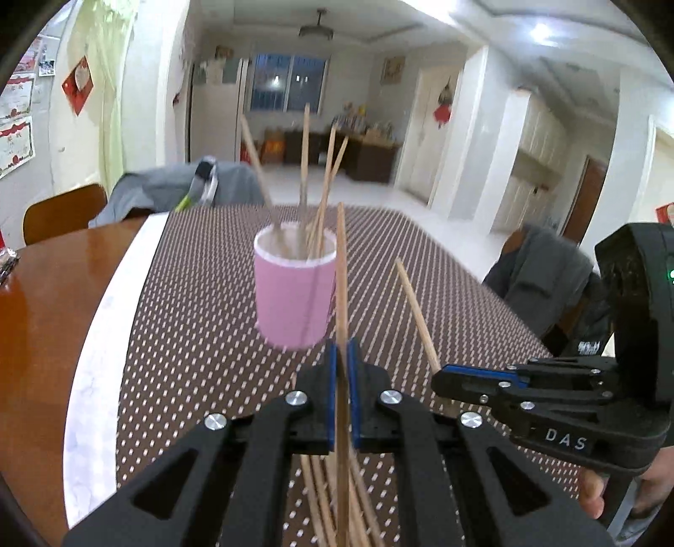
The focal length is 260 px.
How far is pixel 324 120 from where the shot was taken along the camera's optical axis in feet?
12.63

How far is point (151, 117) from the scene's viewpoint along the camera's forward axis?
138.3 cm

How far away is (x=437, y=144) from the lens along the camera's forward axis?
2832 mm

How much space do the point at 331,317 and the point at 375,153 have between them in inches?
143.17

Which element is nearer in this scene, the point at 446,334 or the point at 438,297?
the point at 446,334

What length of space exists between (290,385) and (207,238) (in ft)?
1.01

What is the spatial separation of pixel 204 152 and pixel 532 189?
178.17 inches

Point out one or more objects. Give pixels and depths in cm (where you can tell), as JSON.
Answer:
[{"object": "wooden table", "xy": [37, 320]}, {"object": "pink cup", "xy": [290, 303], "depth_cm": 21.6}, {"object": "brown polka-dot cloth", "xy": [202, 320], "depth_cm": 25.9}]

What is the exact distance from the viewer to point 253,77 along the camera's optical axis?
2997 mm

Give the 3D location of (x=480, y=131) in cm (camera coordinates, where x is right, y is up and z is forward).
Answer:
(159.0, 169.1, 223.8)

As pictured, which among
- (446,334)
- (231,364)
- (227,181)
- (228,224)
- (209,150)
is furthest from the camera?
(209,150)

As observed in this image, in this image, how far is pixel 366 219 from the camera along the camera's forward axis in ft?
1.85

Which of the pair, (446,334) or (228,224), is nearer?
(446,334)

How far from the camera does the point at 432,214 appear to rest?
2919 millimetres

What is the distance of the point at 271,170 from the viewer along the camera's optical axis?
140.60 inches

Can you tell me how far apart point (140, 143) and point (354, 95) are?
3621 millimetres

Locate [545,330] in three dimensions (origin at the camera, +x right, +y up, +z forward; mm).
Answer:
(542, -129, 516)

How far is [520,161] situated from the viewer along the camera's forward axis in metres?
2.34
